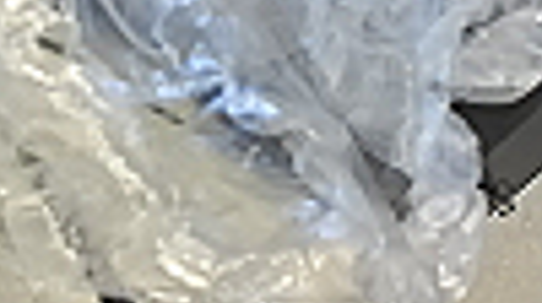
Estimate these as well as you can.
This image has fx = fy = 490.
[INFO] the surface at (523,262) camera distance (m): 1.17
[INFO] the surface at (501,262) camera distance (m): 1.15
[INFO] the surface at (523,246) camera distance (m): 1.14
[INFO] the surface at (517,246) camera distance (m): 1.14
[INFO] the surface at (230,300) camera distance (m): 0.16
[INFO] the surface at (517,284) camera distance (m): 1.20
